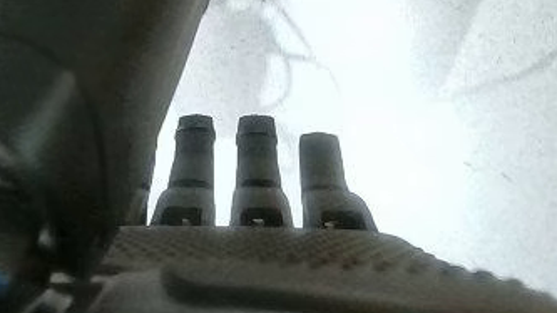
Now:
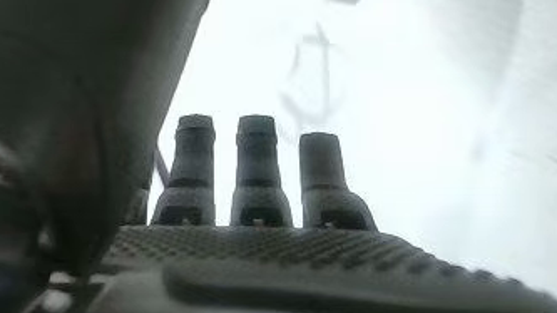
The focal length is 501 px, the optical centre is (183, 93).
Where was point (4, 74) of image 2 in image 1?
on the gripper
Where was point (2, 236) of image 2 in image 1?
on the gripper
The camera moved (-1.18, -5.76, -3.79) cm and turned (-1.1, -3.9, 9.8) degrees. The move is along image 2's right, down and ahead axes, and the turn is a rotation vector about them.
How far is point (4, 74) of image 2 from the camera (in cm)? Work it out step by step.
Match in image 1: it moves with the camera, so can't triangulate
Depth ≈ 4.8 cm
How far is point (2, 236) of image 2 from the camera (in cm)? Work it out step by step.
Match in image 1: it moves with the camera, so can't triangulate
Depth ≈ 5.8 cm
